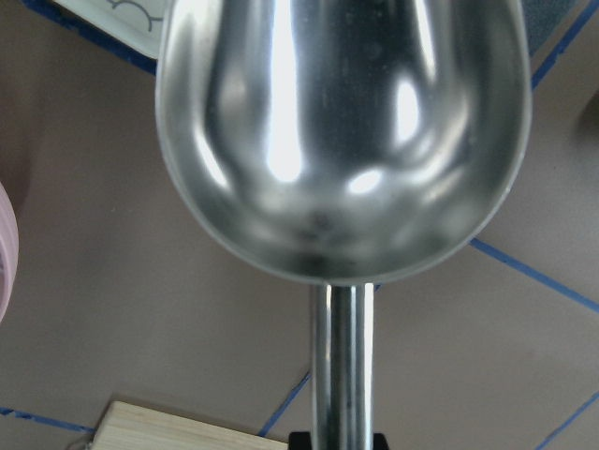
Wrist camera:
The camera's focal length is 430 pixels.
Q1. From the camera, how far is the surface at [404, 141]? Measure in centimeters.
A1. 14.0 cm

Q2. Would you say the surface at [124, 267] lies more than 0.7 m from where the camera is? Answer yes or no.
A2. no

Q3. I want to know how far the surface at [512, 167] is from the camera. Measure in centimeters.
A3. 13.9 cm

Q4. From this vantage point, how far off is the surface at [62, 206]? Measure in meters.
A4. 0.361 m

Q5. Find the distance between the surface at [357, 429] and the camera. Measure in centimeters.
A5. 11.6 cm

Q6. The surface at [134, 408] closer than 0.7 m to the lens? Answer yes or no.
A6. yes

